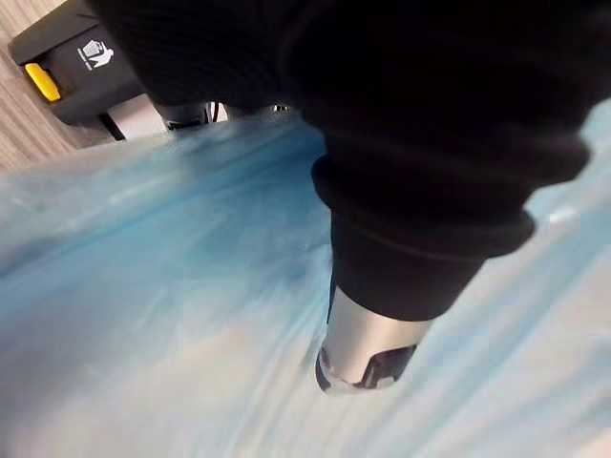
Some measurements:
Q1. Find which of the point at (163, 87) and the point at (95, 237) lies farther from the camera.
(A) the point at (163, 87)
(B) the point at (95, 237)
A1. B

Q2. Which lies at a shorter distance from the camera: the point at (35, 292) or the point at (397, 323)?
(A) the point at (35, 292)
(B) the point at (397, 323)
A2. B

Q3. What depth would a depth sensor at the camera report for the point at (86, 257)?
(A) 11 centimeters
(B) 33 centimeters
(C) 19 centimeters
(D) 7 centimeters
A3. A

